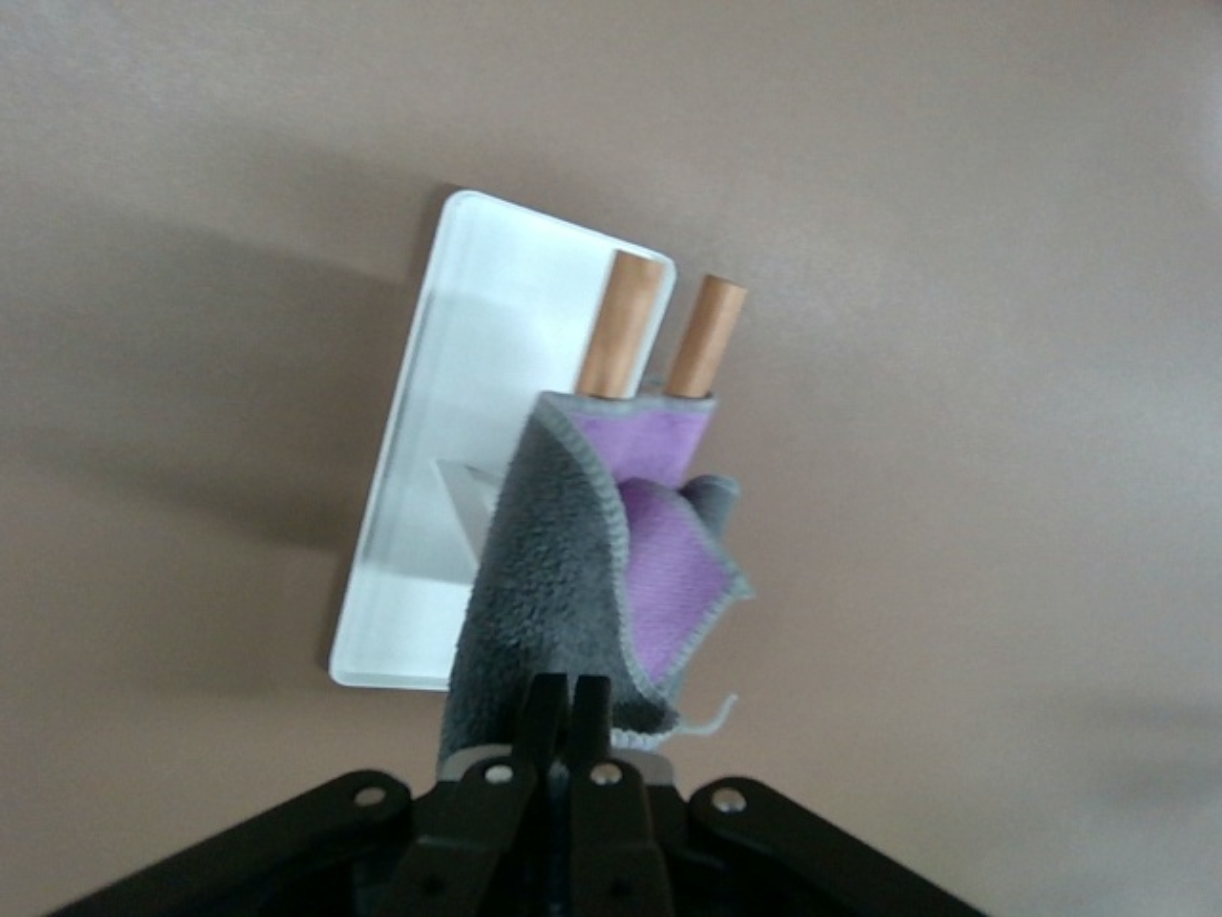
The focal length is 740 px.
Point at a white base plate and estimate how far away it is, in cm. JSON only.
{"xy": [516, 277], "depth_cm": 31.7}
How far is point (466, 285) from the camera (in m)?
0.31
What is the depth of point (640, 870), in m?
0.09
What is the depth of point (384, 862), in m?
0.11
